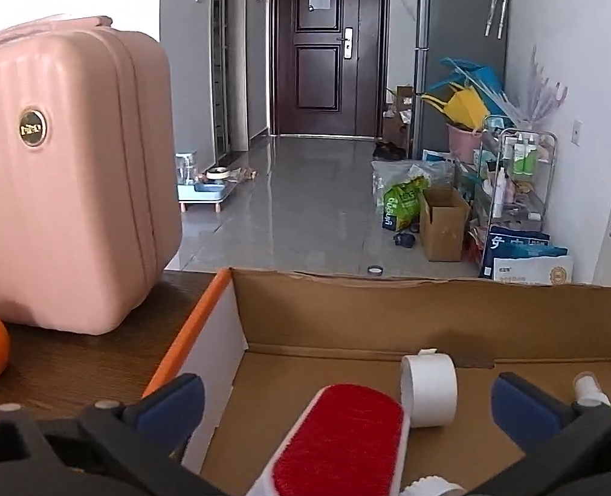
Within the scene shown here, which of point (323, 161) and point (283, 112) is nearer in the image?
point (323, 161)

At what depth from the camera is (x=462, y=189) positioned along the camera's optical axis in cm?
224.8

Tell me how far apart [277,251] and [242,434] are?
204.6 cm

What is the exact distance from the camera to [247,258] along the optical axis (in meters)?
2.226

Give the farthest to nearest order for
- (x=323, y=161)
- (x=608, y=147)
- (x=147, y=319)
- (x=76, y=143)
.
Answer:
(x=323, y=161), (x=608, y=147), (x=147, y=319), (x=76, y=143)

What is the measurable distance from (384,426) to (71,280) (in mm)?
244

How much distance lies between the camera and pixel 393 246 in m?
2.300

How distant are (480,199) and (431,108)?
36.09 inches

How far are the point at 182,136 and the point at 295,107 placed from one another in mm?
1972

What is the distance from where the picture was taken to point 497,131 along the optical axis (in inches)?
70.55

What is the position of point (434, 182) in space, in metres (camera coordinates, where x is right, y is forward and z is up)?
(0.718, 2.459, 0.375)

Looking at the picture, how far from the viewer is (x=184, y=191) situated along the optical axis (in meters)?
2.693

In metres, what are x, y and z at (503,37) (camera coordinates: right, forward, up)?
(1.179, 2.374, 1.312)

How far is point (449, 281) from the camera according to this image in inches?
11.20

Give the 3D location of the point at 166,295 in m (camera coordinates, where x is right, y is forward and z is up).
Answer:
(-0.128, 0.400, -0.043)

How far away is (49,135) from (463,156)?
2378 mm

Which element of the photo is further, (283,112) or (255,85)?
(283,112)

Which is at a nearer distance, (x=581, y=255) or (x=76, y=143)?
(x=76, y=143)

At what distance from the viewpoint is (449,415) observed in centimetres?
23.5

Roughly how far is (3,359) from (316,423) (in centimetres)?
25.9

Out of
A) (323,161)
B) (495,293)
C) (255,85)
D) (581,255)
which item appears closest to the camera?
(495,293)

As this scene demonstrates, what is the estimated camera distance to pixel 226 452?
9.63 inches

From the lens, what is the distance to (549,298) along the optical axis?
27.8 cm
